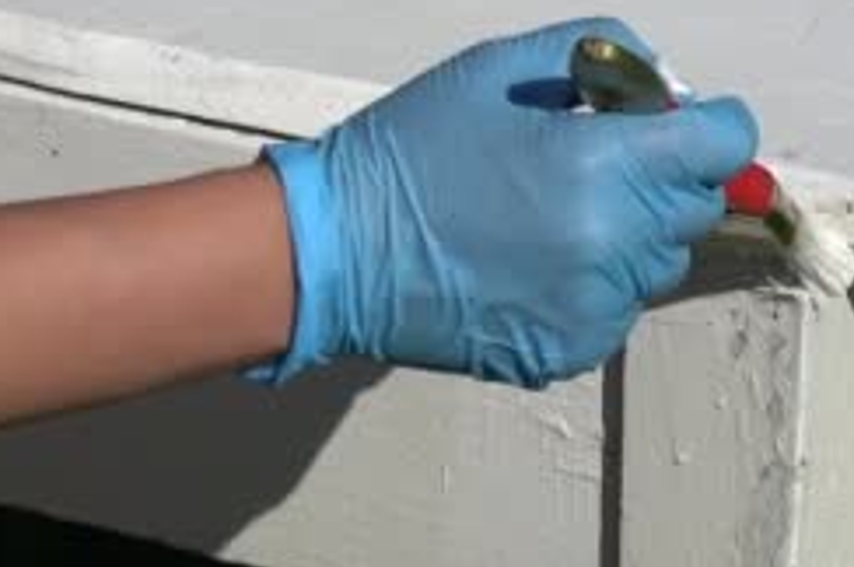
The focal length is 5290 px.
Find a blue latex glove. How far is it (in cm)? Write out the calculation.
Position in the image: (498, 215)
Edges: (299, 274), (754, 141)
Span in the image = √((754 − 299)² + (274 − 141)²) = 474 px
Physical span ≈ 14.6 cm
Depth = focal length × physical span / span in the image = 5290 × 14.6 / 474 = 162.9 cm
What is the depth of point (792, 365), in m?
1.65
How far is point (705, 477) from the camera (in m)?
1.68
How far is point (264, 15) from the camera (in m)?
1.74
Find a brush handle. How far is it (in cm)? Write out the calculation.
Position in the image: (656, 92)
Edges: (575, 47), (775, 204)
Span in the image = √((775 − 575)² + (204 − 47)²) = 254 px
Physical span ≈ 7.7 cm
Depth = focal length × physical span / span in the image = 5290 × 7.7 / 254 = 160.4 cm
